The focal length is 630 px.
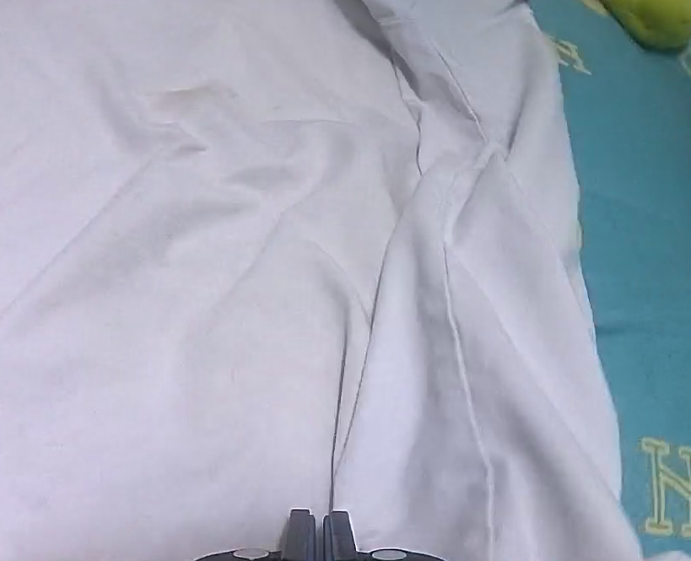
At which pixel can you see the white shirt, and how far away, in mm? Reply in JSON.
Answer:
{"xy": [163, 260], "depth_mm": 215}

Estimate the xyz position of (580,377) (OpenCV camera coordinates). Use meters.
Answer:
(0.089, 0.035, 0.225)

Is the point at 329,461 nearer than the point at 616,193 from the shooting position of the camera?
Yes

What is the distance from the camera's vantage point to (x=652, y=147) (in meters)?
0.433

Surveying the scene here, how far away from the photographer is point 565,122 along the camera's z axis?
1.203 ft

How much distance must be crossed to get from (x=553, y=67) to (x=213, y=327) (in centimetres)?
31.7

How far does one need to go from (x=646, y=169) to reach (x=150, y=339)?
358 millimetres

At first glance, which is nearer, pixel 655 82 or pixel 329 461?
pixel 329 461

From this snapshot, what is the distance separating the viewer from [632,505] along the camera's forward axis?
8.81 inches

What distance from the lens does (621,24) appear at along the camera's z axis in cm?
63.2

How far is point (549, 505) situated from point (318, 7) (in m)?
0.301

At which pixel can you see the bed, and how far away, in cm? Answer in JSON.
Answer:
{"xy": [686, 328], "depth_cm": 30.7}

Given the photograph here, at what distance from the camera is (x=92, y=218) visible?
0.216 meters

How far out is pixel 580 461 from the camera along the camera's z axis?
178mm

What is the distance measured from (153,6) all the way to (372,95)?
0.132 metres

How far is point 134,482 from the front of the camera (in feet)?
0.544

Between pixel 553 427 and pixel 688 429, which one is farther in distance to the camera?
pixel 688 429

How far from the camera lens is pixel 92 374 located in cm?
18.3

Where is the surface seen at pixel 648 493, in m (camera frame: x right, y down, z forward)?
(0.128, 0.084, 0.231)
